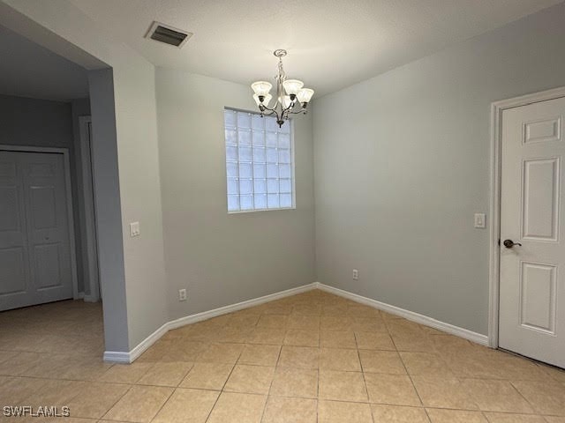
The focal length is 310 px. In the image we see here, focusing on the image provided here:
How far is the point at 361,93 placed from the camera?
3592mm

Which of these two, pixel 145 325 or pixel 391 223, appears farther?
pixel 391 223

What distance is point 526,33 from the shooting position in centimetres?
232

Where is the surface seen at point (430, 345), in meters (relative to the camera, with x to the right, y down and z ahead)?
(1.28, 1.17, 2.71)

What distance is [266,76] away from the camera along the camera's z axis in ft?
11.0

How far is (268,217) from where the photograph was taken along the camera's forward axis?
390 centimetres

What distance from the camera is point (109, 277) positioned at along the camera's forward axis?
2.54 m

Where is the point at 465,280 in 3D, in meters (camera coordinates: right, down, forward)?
(1.63, 0.62, 2.79)

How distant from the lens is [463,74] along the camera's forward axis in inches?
106

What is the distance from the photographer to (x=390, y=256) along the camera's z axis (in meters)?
3.43

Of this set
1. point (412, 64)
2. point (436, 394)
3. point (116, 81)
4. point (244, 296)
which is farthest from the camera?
point (244, 296)

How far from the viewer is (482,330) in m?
2.69

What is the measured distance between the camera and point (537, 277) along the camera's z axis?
238 cm

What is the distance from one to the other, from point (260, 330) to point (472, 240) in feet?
7.00

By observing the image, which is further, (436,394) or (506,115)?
(506,115)

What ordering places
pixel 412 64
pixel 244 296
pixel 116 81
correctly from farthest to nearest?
pixel 244 296 > pixel 412 64 > pixel 116 81

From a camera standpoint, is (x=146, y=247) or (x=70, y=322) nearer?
(x=146, y=247)

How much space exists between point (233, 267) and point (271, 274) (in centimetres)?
57

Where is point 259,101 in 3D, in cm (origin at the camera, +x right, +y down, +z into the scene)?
(-19, -91, 260)

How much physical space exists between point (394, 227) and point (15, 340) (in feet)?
12.9

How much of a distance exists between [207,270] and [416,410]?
230 cm

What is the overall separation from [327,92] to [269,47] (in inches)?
55.8

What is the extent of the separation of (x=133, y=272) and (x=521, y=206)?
3.17 m
